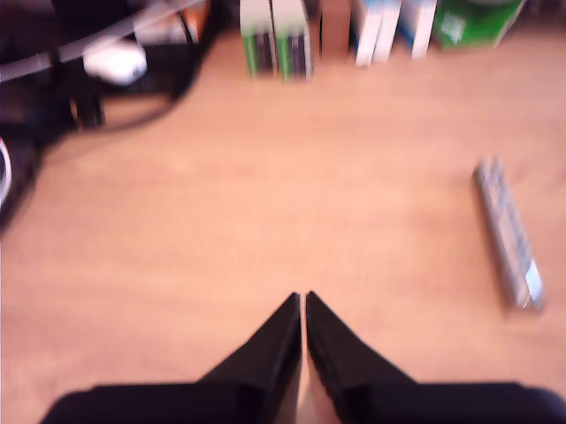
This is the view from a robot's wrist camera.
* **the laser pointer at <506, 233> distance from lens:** 21.7 cm.
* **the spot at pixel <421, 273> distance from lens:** 21.1 cm.
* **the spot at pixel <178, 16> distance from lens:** 42.9 cm.
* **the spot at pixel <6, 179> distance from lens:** 29.4 cm.
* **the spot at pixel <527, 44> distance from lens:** 34.6 cm.
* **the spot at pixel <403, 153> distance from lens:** 27.2 cm.
